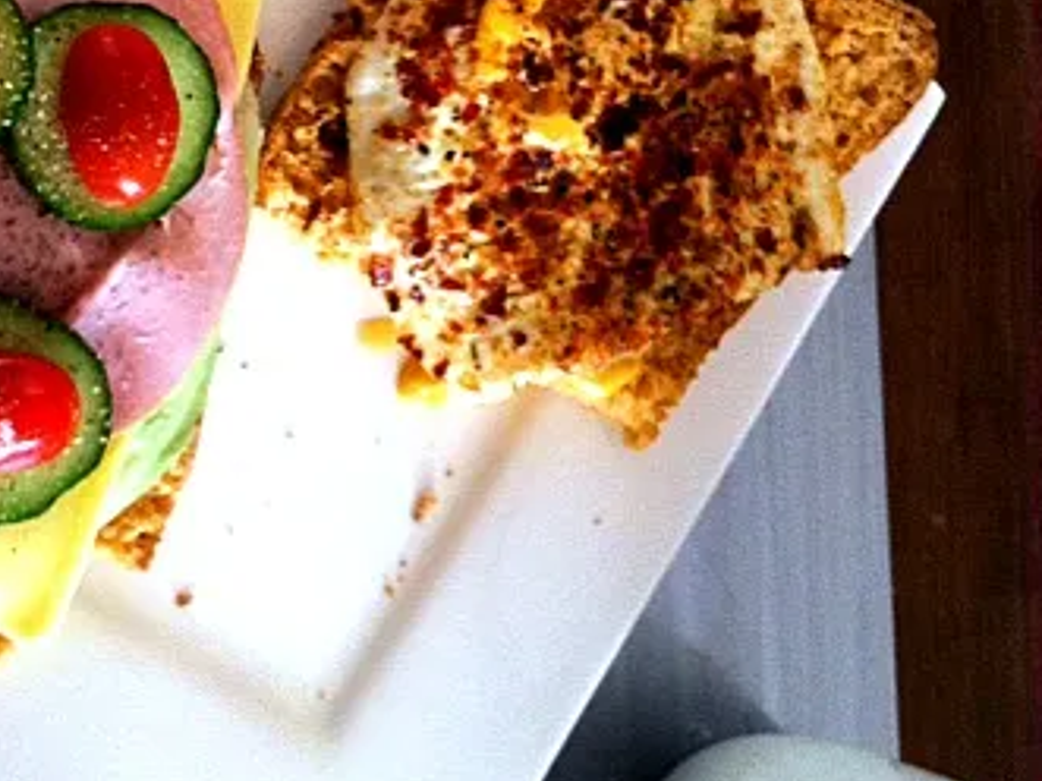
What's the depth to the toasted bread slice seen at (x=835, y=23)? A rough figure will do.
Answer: 64 centimeters.
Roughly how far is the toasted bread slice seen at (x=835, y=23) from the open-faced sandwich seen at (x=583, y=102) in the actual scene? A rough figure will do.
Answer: 7 centimeters.
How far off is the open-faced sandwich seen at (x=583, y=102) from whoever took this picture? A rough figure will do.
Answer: 60 centimeters.
